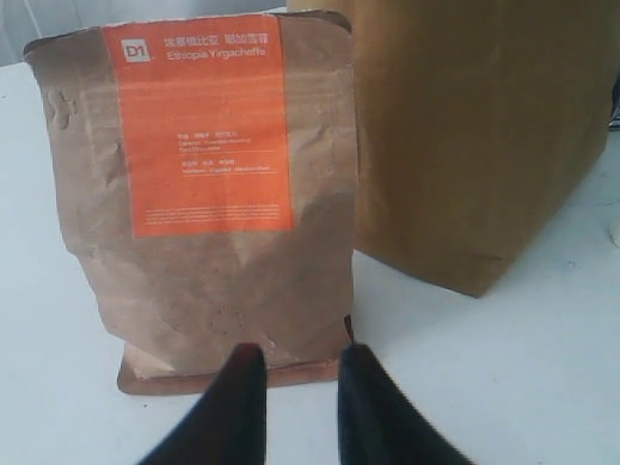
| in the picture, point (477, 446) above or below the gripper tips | below |
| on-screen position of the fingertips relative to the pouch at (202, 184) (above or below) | below |
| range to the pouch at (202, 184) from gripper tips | 13.5 centimeters |
